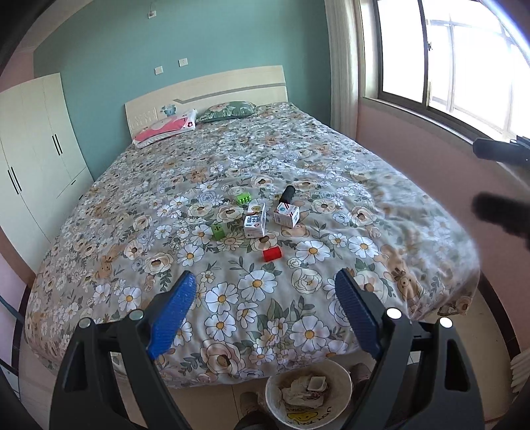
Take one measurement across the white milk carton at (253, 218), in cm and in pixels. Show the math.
Physical span ~ 5.6 cm
Edge pixels: (245, 218), (265, 220)
Span in pixels = sqrt((265 - 245)**2 + (220 - 218)**2) = 20 px
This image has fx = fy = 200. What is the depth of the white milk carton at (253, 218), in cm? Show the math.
Depth = focal length * physical span / span in pixels = 200 * 5.6 / 20 = 56.0 cm
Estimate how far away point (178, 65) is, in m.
1.511
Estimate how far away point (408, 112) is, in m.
1.097
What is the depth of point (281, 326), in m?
0.348
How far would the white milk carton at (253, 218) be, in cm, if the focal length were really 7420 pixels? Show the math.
Depth = focal length * physical span / span in pixels = 7420 * 5.6 / 20 = 2077.6 cm
